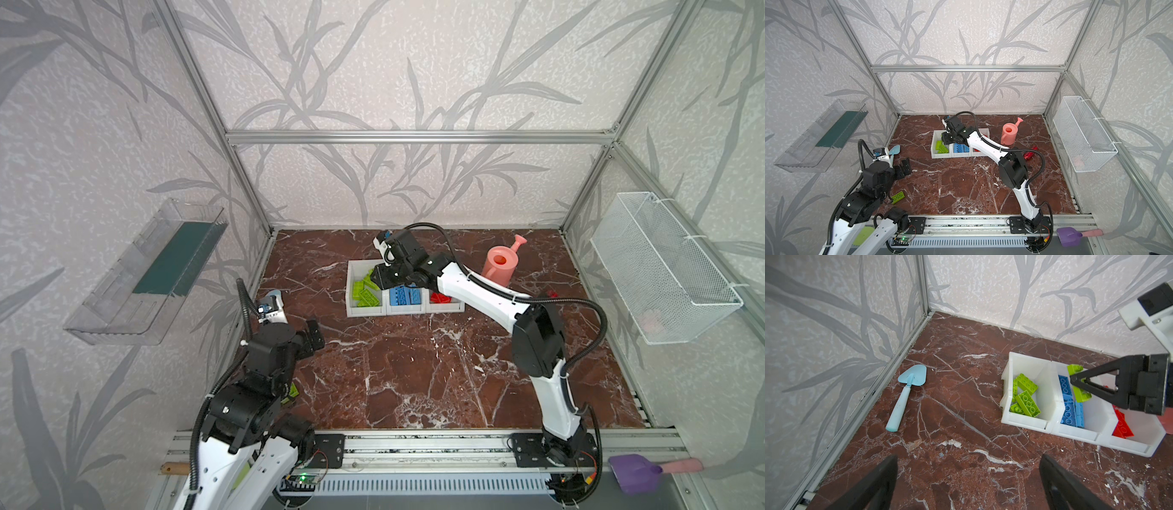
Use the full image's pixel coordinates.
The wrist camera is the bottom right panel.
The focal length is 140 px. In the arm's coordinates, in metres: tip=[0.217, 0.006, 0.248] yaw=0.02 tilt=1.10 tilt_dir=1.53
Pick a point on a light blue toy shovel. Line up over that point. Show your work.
Light blue toy shovel: at (908, 391)
Going straight down, the gripper lands at: (952, 484)
Error right in the picture ≈ -0.121 m
Error up in the picture ≈ 0.184 m
Picture right, in the arm's axes = (cos(yaw), sin(yaw)) = (cos(0.02), sin(0.02)) = (1.000, 0.020)
Picture up, in the arm's axes = (-sin(yaw), cos(yaw)) = (-0.020, 1.000)
Move = error right × picture right + error up × picture up = -0.121 × (1.000, 0.020) + 0.184 × (-0.020, 1.000) = (-0.125, 0.182) m
New position = tip + move = (0.217, 0.006) + (-0.125, 0.182) = (0.092, 0.188) m
Distance to move = √((-0.125)² + 0.182²) = 0.221 m
Lined up before the move (within 0.02 m)? 0.221 ≥ 0.02, so no
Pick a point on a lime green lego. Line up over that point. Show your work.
Lime green lego: at (1081, 394)
Going straight down, the gripper lands at: (952, 484)
Error right in the picture ≈ 0.214 m
Error up in the picture ≈ 0.115 m
Picture right, in the arm's axes = (cos(yaw), sin(yaw)) = (cos(0.02), sin(0.02)) = (1.000, 0.020)
Picture up, in the arm's axes = (-sin(yaw), cos(yaw)) = (-0.020, 1.000)
Move = error right × picture right + error up × picture up = 0.214 × (1.000, 0.020) + 0.115 × (-0.020, 1.000) = (0.212, 0.119) m
New position = tip + move = (0.217, 0.006) + (0.212, 0.119) = (0.429, 0.125) m
Distance to move = √(0.212² + 0.119²) = 0.243 m
Lined up before the move (within 0.02 m)? 0.243 ≥ 0.02, so no
